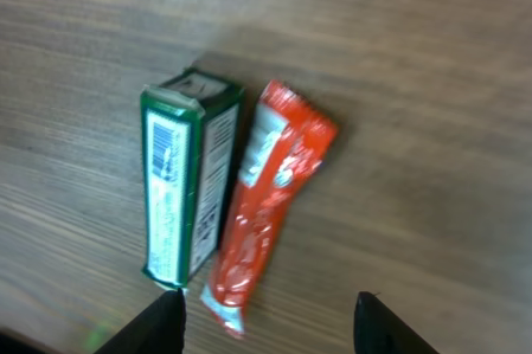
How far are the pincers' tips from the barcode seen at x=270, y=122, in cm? approximately 7.7cm
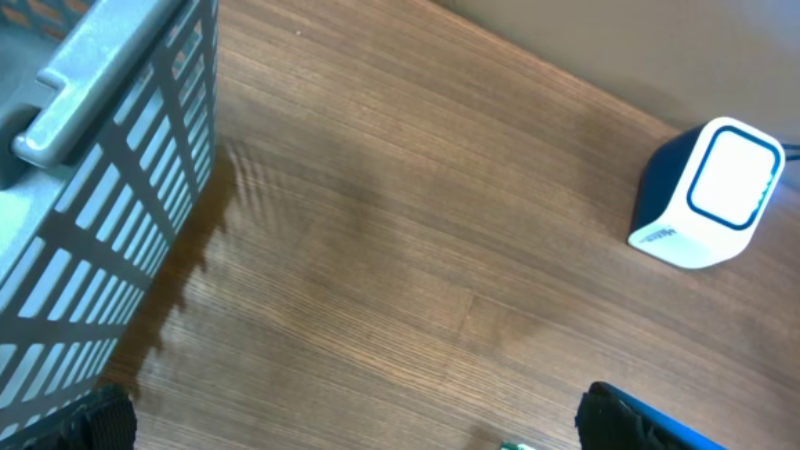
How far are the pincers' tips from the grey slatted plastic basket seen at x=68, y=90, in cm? approximately 10.1cm
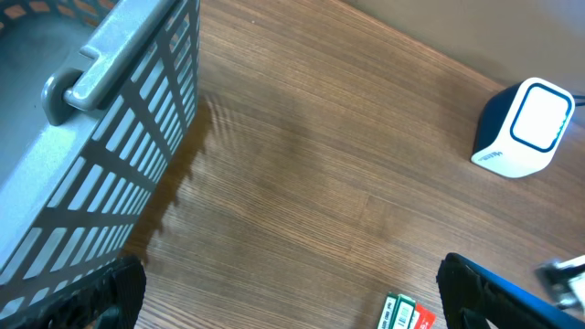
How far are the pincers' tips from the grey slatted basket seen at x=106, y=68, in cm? approximately 9.7cm
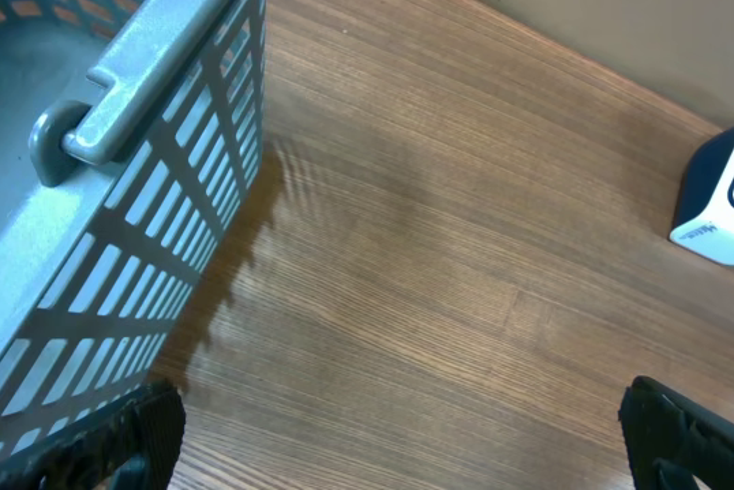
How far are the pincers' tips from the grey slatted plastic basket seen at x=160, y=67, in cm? approximately 10.3cm
